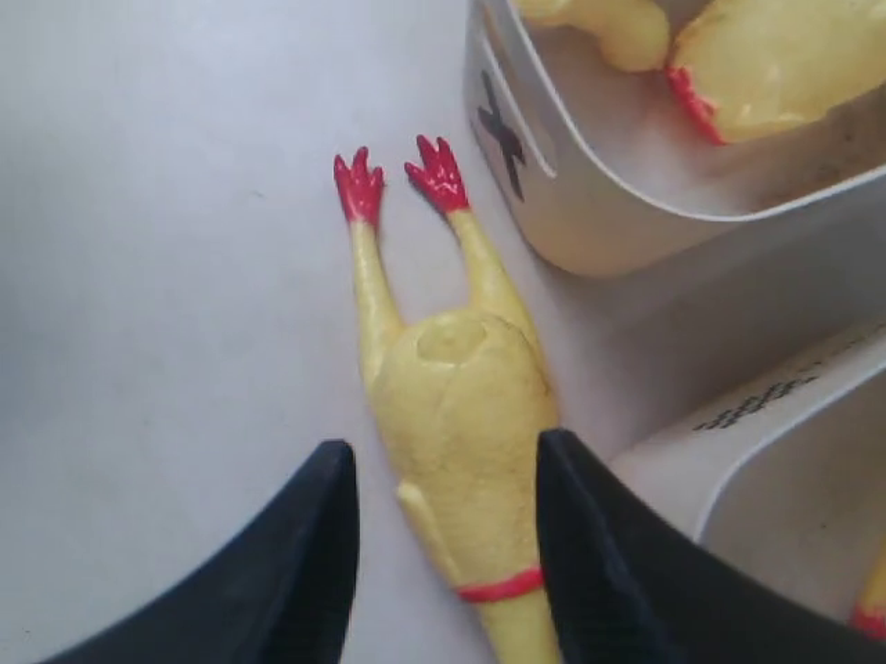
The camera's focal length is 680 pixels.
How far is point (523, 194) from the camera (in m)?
0.321
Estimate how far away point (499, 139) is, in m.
0.324
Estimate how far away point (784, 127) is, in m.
0.332
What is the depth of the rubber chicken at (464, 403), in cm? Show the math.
Actual size ≈ 7.6 cm
Edges: (380, 428), (547, 380)
Apparent size = √((547 − 380)² + (428 − 380)²) = 174 px
Distance from the camera = focal length × actual size / apparent size = 680 × 7.6 / 174 = 29.7 cm
